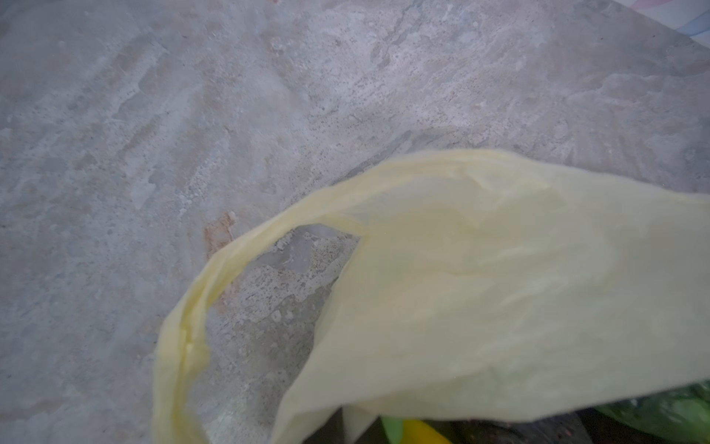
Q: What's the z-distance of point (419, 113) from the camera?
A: 204mm
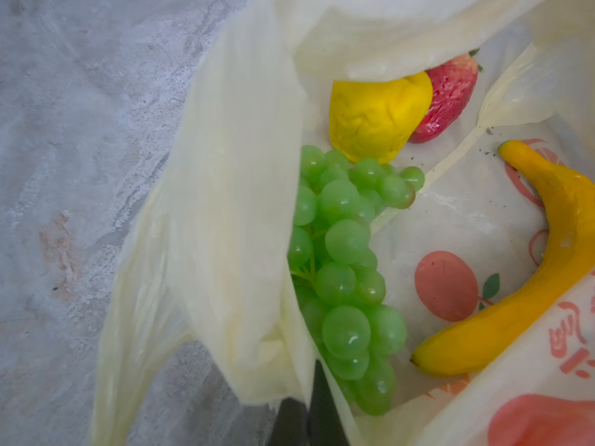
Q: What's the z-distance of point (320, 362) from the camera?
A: 89mm
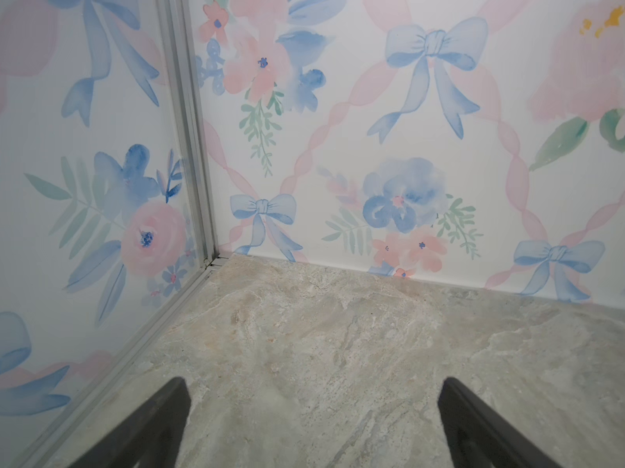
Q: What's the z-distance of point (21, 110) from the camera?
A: 262mm
